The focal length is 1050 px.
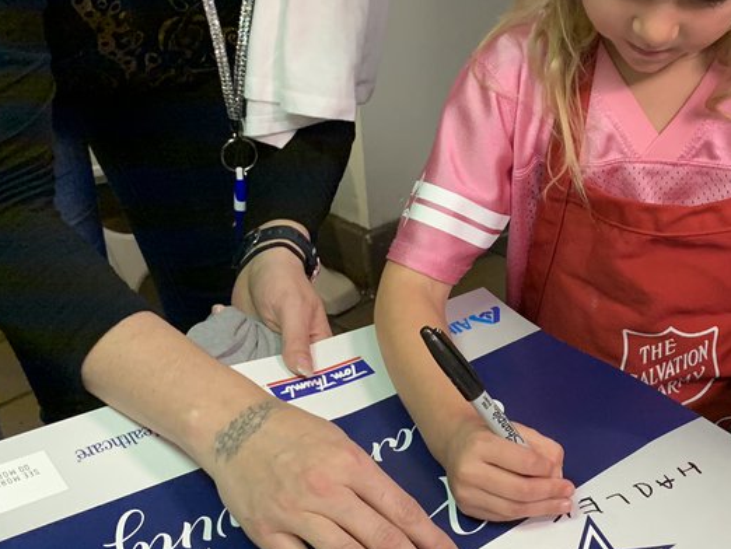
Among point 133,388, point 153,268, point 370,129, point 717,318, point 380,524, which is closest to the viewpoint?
point 380,524

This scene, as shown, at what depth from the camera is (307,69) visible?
3.80 feet

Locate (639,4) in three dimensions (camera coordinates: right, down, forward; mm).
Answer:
(240, -237, 904)

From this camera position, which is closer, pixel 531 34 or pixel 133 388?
pixel 133 388

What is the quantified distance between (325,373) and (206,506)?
0.59 ft

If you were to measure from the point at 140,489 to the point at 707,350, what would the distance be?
1.80 ft

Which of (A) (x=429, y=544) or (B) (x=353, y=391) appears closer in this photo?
(A) (x=429, y=544)

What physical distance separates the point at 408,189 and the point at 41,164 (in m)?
1.63

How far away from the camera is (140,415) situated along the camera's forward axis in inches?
32.8

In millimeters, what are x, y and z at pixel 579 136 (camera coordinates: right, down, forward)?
(207, -134, 1002)

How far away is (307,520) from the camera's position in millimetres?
697

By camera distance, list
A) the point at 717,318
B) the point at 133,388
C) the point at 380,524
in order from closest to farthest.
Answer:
the point at 380,524, the point at 133,388, the point at 717,318

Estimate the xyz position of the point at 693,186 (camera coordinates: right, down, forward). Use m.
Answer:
(0.32, -0.09, 0.98)

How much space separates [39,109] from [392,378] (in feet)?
1.28

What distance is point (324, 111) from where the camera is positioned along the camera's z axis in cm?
118

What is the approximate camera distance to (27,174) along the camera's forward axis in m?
0.98

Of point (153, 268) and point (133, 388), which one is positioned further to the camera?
point (153, 268)

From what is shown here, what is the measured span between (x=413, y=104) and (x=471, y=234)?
4.90 feet

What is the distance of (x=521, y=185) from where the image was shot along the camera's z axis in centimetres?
104

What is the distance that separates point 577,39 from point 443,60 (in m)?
1.51

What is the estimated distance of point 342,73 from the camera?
1.18 metres

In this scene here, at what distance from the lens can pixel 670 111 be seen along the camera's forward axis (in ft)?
3.28

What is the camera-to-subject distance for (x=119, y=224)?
230cm
